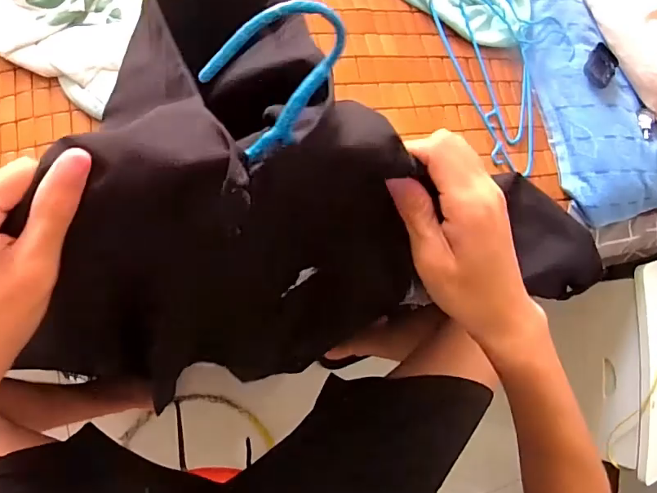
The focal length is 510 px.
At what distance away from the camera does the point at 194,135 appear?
9.10 inches

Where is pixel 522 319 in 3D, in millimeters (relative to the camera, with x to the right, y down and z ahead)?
(133, 47, 319)

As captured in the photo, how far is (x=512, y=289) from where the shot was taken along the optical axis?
310 millimetres

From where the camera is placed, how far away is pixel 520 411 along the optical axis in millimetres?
347

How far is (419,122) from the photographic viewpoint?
70.5 cm

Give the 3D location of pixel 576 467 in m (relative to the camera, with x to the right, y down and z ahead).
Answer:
(0.204, 0.163, 0.332)

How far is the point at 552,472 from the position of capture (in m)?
0.341

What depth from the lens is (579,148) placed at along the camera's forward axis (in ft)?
2.408

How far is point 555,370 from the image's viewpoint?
0.334 metres

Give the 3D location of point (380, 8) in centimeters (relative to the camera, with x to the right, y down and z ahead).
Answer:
(9.8, -36.1, 71.7)

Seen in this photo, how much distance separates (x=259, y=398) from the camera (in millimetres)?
1276

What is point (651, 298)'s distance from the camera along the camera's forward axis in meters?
0.822
